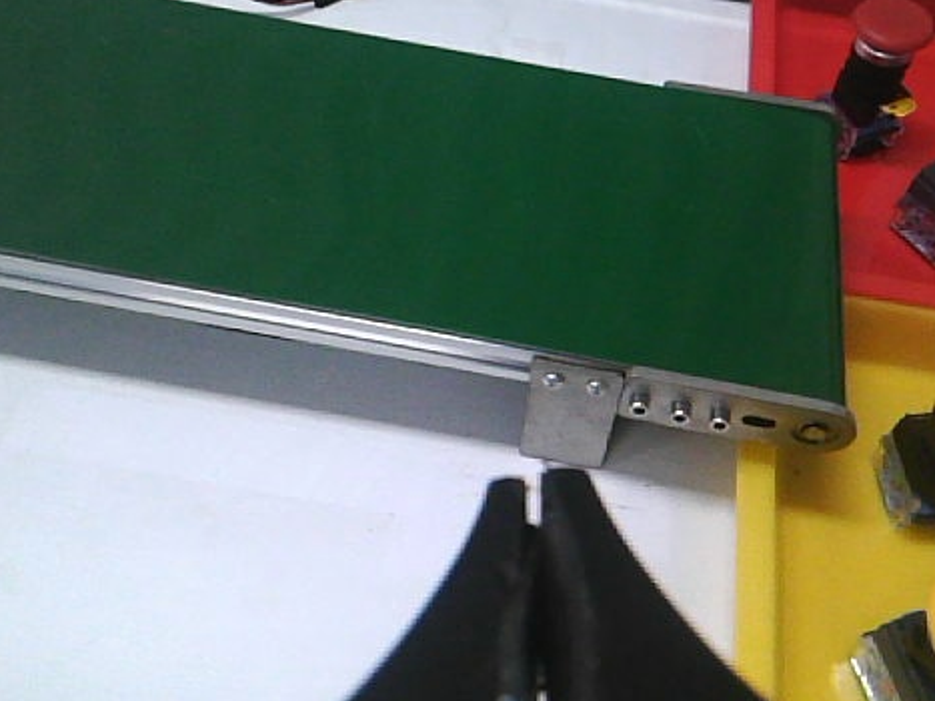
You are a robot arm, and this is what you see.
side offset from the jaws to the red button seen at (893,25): right 16 cm
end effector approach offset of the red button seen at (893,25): 38 cm
